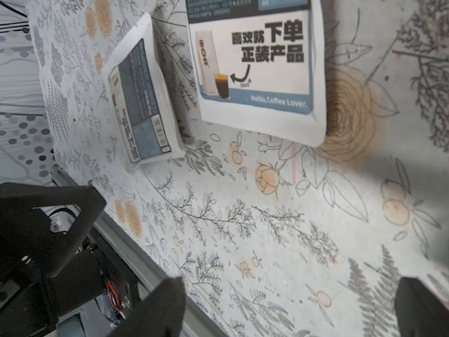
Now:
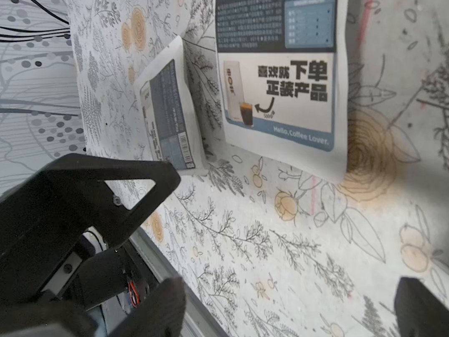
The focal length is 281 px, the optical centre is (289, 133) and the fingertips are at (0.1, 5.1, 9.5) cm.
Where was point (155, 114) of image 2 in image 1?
[126, 100]
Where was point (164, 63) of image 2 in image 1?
[132, 44]
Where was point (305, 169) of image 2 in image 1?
[285, 137]
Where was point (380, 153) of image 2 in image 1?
[358, 111]
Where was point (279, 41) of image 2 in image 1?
[252, 4]
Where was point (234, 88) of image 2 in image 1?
[208, 60]
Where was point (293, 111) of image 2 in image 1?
[270, 77]
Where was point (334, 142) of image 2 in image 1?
[313, 104]
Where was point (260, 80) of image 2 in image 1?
[234, 48]
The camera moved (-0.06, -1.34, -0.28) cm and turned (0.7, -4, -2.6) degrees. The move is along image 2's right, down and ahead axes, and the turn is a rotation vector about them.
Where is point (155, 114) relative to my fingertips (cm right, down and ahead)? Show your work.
Same point in image 1: (126, 100)
Lens distortion: small
With the camera's turn undone = (126, 100) rotated by (-0.7, 4, 2.6) degrees = (153, 98)
Shift in y = 98 - 114 = -16 px
Pixels from centre = 98 - 133 = -35 px
Depth = (focal length * move down - pixels from centre * move ahead) / shift = (281 * (-1.34) - (-35) * (-0.28)) / (-16) = (-376.54 - 9.8) / (-16) = -386.34 / (-16) = 24.1 cm
Right of the camera = (x - centre x) * depth / focal length = (155 - 289) * 24.1 / 281 = -11.5 cm
Down from the camera = (y - centre y) * depth / focal length = (114 - 133) * 24.1 / 281 = -1.6 cm
Offset = (right, down, depth) - fingertips = (-11.5, -1.6, 24.1) - (0.1, 5.1, 9.5) = (-11.6, -6.7, 14.6) cm
Would closing now pinch that exact spot? no
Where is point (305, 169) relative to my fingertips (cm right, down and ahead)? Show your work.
Same point in image 1: (285, 137)
Lens distortion: small
With the camera's turn undone = (285, 137) rotated by (-0.7, 4, 2.6) degrees = (304, 141)
Shift in y = 141 - 169 = -28 px
Pixels from centre = 141 - 133 = 8 px
Depth = (focal length * move down - pixels from centre * move ahead) / shift = (281 * (-1.34) - 8 * (-0.28)) / (-28) = (-376.54 - (-2.24)) / (-28) = -374.3 / (-28) = 13.4 cm
Right of the camera = (x - centre x) * depth / focal length = (305 - 289) * 13.4 / 281 = 0.8 cm
Down from the camera = (y - centre y) * depth / focal length = (169 - 133) * 13.4 / 281 = 1.7 cm
Offset = (right, down, depth) - fingertips = (0.8, 1.7, 13.4) - (0.1, 5.1, 9.5) = (0.7, -3.4, 3.9) cm
Would closing now pinch that exact spot? no
